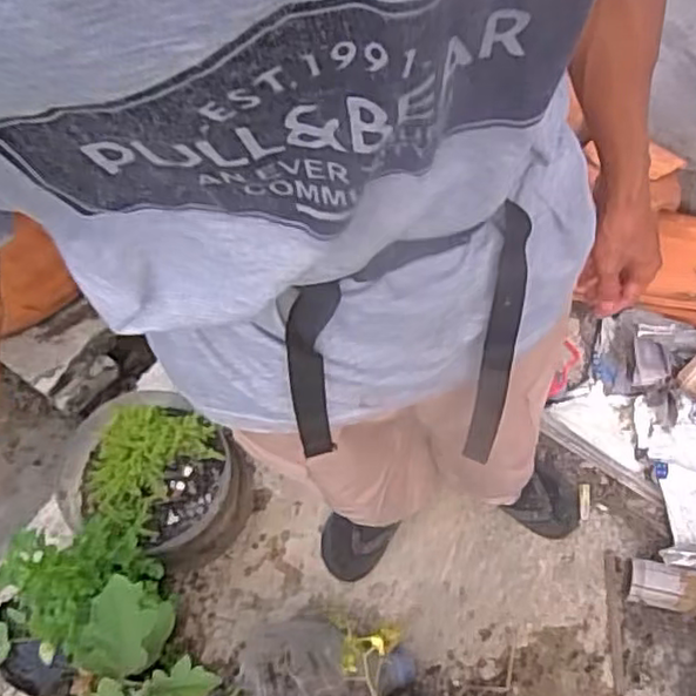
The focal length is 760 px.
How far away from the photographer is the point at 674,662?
3.901 ft

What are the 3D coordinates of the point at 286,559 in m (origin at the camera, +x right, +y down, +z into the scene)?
(-0.098, 0.359, 1.336)

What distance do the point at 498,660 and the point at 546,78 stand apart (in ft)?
3.691

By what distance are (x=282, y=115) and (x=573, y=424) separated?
1.186 meters

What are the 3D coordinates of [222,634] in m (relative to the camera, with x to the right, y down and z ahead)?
(-0.199, 0.468, 1.301)

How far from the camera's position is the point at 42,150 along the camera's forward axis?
30.8cm

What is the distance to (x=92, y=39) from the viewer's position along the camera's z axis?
0.762 feet

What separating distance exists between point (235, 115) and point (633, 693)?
3.983 feet

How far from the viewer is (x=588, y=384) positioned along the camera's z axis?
1.387 meters

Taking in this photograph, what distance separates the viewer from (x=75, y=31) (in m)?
0.229

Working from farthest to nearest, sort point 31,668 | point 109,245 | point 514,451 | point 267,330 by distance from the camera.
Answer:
1. point 31,668
2. point 514,451
3. point 267,330
4. point 109,245

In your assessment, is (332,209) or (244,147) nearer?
(244,147)

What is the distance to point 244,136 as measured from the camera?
0.975 ft

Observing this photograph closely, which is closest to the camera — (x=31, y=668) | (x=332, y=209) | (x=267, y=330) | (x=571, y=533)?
(x=332, y=209)

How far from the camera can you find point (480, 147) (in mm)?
357

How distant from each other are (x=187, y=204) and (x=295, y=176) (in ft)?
0.225

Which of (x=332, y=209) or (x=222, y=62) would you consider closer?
(x=222, y=62)

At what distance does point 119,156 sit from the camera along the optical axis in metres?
0.314

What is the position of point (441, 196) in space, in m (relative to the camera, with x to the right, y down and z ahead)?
(0.050, -0.079, 0.387)

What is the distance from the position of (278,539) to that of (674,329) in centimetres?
80.7

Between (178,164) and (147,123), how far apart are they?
1.84 inches

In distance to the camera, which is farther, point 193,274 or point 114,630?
point 114,630

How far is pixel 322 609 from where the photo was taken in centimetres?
129.9
